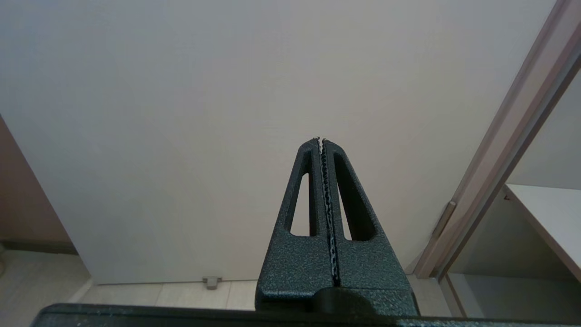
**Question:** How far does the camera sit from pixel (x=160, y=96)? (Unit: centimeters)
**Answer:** approx. 48.4 cm

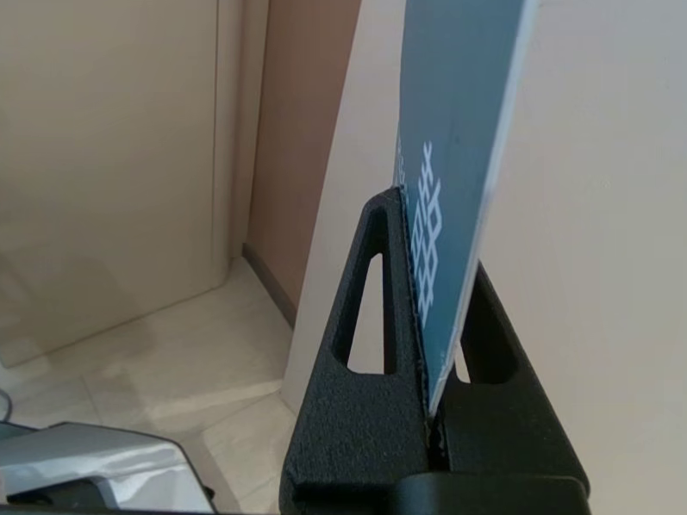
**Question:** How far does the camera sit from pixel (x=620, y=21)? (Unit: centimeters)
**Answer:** approx. 29.7 cm

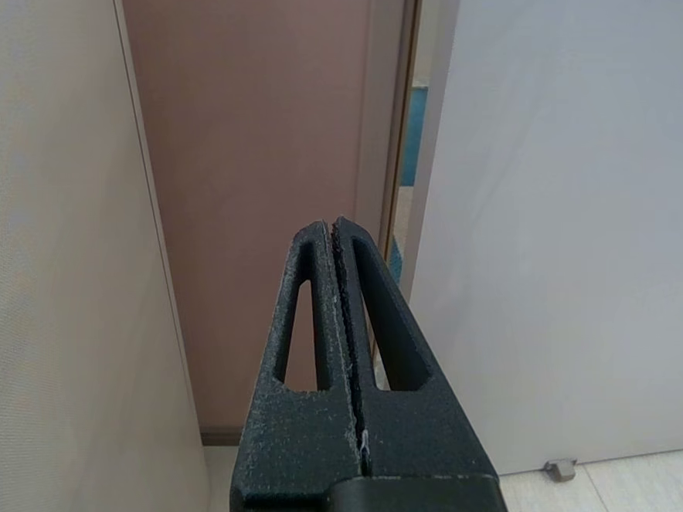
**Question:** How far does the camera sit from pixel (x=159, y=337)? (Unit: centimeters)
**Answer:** approx. 55.8 cm

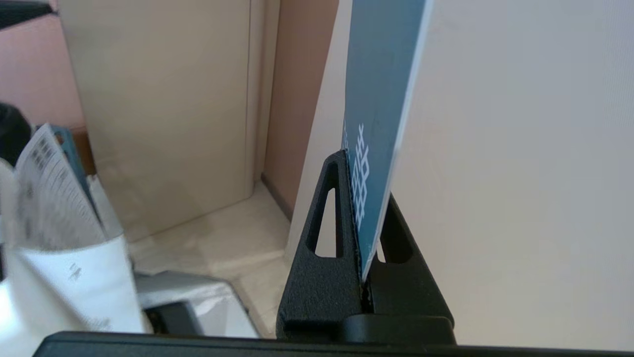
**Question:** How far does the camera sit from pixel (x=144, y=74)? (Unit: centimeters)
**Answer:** approx. 65.9 cm

